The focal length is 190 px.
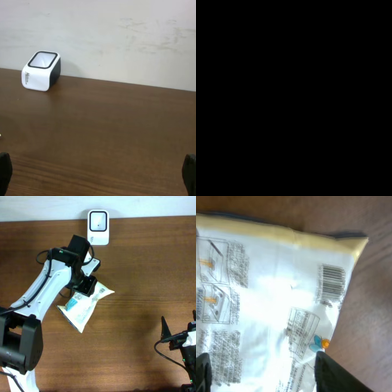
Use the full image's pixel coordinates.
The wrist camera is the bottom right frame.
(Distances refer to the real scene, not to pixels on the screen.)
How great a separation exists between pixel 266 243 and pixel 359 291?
12.0 centimetres

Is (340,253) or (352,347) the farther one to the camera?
(352,347)

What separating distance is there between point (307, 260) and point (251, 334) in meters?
0.06

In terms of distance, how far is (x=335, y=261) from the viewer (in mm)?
136

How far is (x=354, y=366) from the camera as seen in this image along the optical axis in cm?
22.7

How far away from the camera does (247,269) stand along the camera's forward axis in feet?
0.38

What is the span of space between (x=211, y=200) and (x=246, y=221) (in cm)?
3.1

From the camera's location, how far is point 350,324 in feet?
0.69

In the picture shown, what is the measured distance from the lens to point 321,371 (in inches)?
3.51

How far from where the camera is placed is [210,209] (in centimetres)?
14.4

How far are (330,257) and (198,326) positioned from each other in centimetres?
9.8

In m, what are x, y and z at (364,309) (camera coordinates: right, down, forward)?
(0.071, 0.016, 0.210)

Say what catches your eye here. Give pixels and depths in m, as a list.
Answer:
- packet (263,294): 0.125 m

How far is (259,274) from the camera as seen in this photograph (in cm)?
12.0

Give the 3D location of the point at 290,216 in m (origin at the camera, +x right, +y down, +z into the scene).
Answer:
(-0.004, -0.065, 0.164)

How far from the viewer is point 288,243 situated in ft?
0.41

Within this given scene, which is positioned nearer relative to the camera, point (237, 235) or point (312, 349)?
point (237, 235)

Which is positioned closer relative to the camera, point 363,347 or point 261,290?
point 261,290
